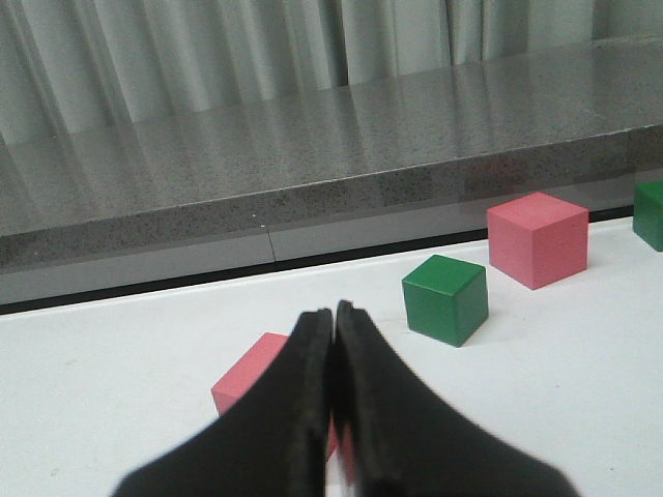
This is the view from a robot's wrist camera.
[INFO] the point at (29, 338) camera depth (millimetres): 542
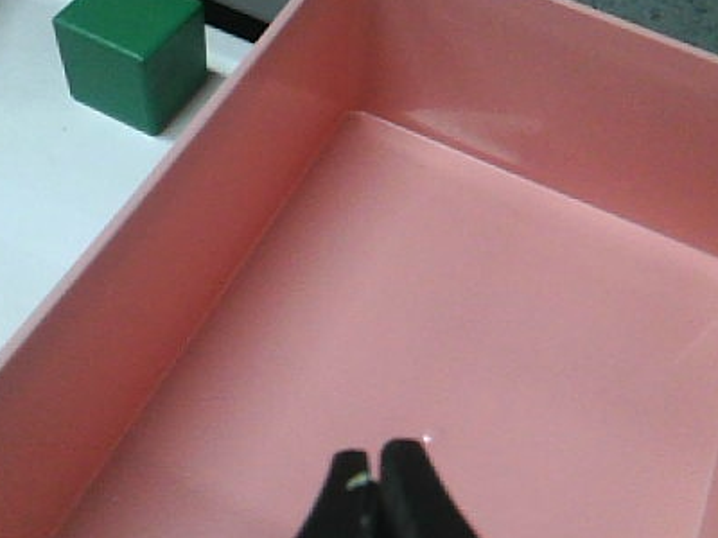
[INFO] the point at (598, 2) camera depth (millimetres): 377
